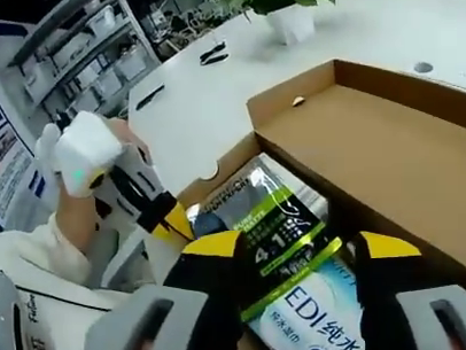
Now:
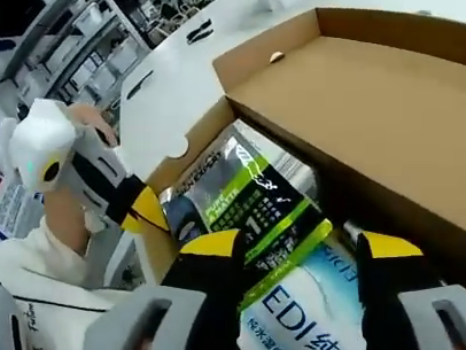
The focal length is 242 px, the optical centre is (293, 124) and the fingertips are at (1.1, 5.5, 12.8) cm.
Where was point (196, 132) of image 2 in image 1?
[226, 160]
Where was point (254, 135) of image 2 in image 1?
[277, 168]
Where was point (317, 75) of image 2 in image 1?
[333, 123]
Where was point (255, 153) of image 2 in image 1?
[279, 183]
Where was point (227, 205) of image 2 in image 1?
[255, 224]
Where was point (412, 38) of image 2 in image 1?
[412, 97]
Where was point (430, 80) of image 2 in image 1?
[424, 136]
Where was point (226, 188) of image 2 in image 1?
[254, 210]
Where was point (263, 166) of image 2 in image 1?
[287, 195]
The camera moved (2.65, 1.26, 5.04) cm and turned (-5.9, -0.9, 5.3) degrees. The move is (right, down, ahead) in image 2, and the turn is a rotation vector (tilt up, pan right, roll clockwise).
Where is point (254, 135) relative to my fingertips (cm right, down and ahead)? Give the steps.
In image 1: (277, 168)
Lens distortion: small
Corrected for the turn = (277, 168) rotated by (5.9, 0.9, -5.3) degrees = (284, 144)
Parallax in x = 284 - 254 = 30 px
Pixels from centre = 284 - 293 = -9 px
Depth = (focal length * move right - pixels from centre * move ahead) / parallax = (242 * 2.65 - (-9) * 5.04) / 30 = (641.3 - (-45.36)) / 30 = 686.66 / 30 = 22.9 cm
Right of the camera = (x - centre x) * depth / focal length = (254 - 293) * 22.9 / 242 = -3.7 cm
Down from the camera = (y - centre y) * depth / focal length = (135 - 124) * 22.9 / 242 = 1.0 cm
Offset = (right, down, depth) - fingertips = (-3.7, 1.0, 22.9) - (1.1, 5.5, 12.8) = (-4.8, -4.5, 10.1) cm
Is that point where the fingertips would close? no
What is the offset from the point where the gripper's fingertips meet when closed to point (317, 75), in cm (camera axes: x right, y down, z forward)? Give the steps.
In image 1: (333, 123)
Lens distortion: small
Corrected for the turn = (333, 123) rotated by (5.9, 0.9, -5.3) degrees = (336, 94)
Parallax in x = 336 - 317 = 19 px
Pixels from centre = 336 - 293 = 43 px
Depth = (focal length * move right - pixels from centre * move ahead) / parallax = (242 * 2.65 - 43 * 5.04) / 19 = (641.3 - 216.72) / 19 = 424.58 / 19 = 22.3 cm
Right of the camera: about 2.3 cm
Down from the camera: about -4.7 cm
Offset = (right, down, depth) - fingertips = (2.3, -4.7, 22.3) - (1.1, 5.5, 12.8) = (1.2, -10.2, 9.5) cm
Is that point where the fingertips would close? no
